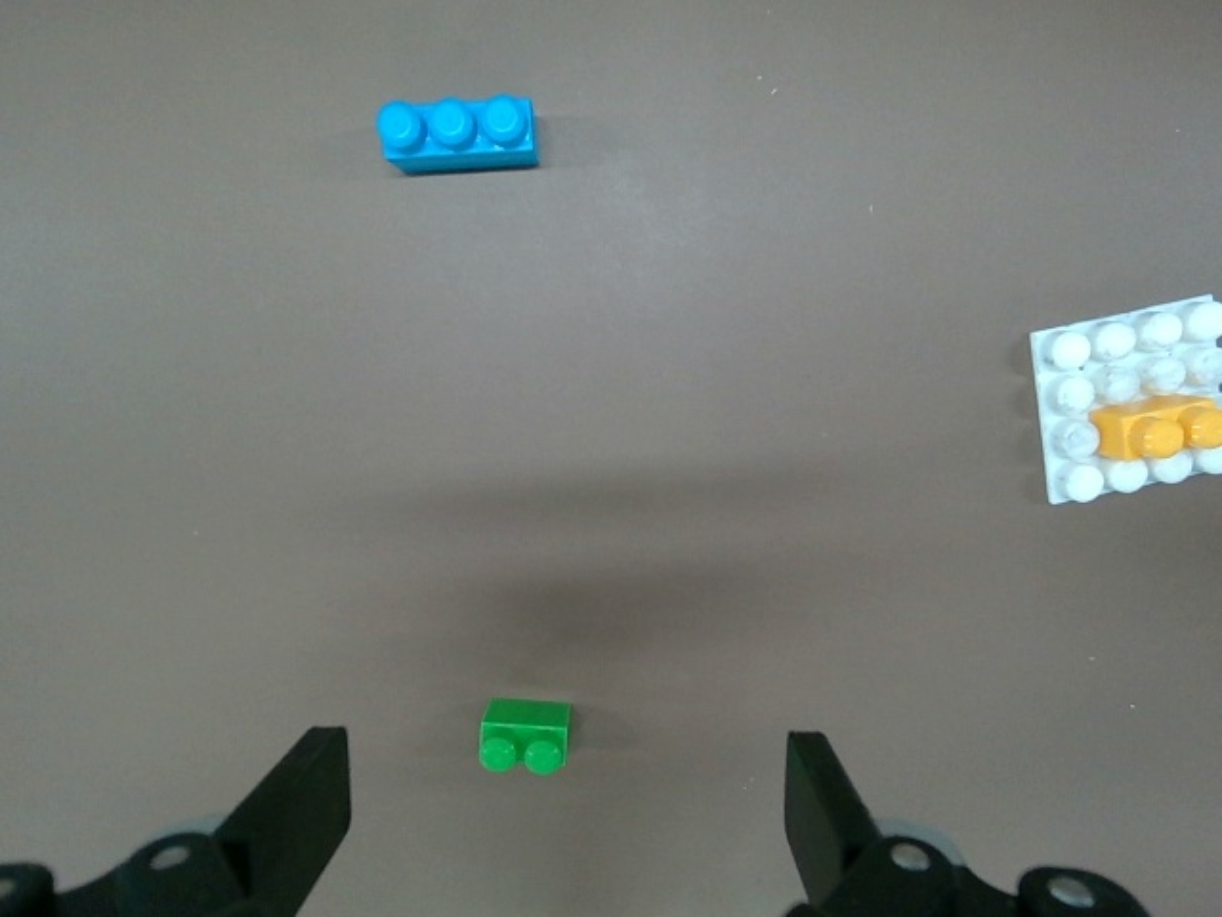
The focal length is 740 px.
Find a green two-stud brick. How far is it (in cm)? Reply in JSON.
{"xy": [520, 730], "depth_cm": 53.0}
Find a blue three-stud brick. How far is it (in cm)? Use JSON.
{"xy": [451, 134], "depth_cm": 44.7}
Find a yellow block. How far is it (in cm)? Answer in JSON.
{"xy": [1152, 428], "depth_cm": 48.2}
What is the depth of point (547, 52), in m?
0.484
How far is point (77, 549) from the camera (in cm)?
54.1
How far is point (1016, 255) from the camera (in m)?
0.510
